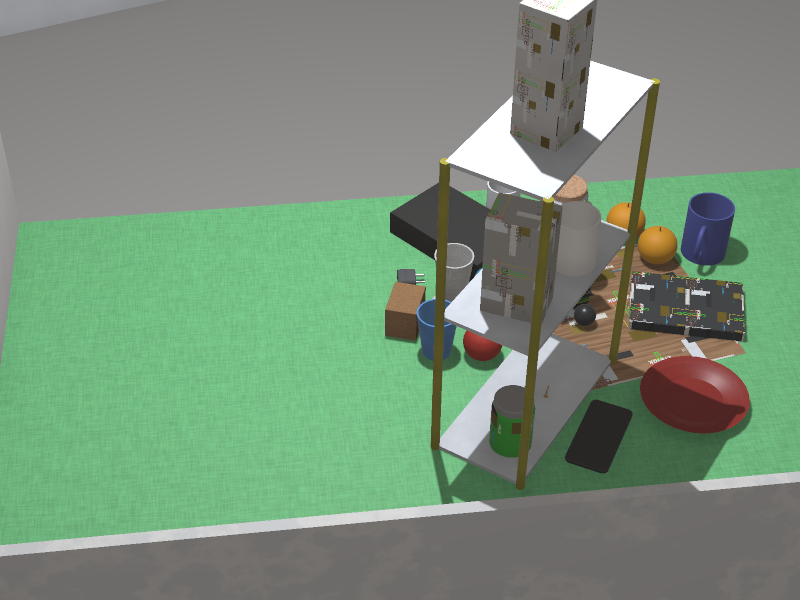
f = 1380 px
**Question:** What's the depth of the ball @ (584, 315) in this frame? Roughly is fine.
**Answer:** Approximately 2.4 meters.

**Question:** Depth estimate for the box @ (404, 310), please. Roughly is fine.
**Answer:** It's roughly 2.4 meters from the lens.

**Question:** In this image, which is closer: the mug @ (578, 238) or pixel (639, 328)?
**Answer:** The mug @ (578, 238), I think.

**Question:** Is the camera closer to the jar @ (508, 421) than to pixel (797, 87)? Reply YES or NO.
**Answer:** YES

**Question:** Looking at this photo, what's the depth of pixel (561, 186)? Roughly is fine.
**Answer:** Approximately 1.8 meters.

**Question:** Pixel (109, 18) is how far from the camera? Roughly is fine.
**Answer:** 4.8 meters from the camera.

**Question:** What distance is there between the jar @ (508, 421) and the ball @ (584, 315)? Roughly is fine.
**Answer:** Straight line: 0.4 meters.

